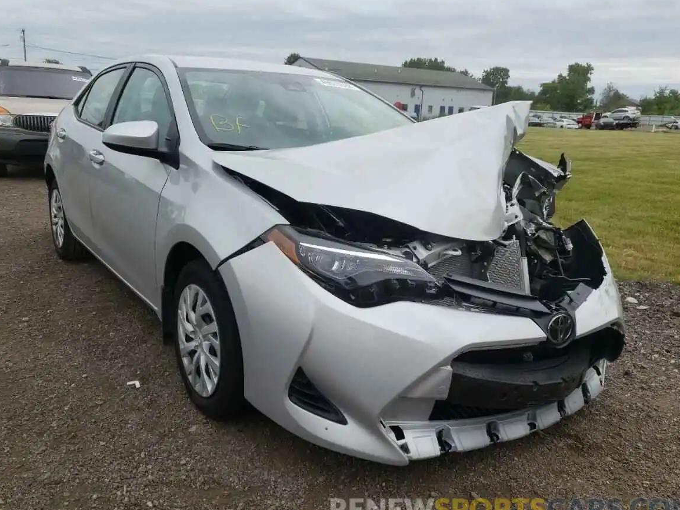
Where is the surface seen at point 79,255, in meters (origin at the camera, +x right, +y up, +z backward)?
(-2.16, 0.00, -4.93)

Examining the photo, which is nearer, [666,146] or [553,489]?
[553,489]

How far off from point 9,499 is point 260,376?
103cm

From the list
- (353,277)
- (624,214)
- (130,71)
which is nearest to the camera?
(353,277)

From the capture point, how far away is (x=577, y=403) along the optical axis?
8.57 ft

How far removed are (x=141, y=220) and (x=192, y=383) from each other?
0.93 m

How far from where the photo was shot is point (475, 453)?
2.58 metres

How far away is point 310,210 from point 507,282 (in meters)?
0.94

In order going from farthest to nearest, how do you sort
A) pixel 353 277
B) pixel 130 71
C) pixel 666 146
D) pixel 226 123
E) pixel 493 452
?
pixel 666 146 > pixel 130 71 > pixel 226 123 > pixel 493 452 > pixel 353 277

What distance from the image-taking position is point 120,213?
3.42m

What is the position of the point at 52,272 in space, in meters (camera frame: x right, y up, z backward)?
(-2.32, -0.14, -4.80)

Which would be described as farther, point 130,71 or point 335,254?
point 130,71

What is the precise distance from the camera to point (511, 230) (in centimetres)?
276

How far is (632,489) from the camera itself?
2.40 m

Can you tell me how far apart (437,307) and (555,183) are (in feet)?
5.84

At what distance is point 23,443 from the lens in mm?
2562

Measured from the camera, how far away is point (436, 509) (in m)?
2.26

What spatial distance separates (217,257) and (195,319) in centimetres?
41

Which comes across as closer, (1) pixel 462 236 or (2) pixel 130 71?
(1) pixel 462 236

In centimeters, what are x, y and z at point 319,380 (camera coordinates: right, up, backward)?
(-7, -45, -214)

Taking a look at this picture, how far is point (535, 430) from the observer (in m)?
2.41

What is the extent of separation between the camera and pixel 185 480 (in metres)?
2.35

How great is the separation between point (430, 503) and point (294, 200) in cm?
128
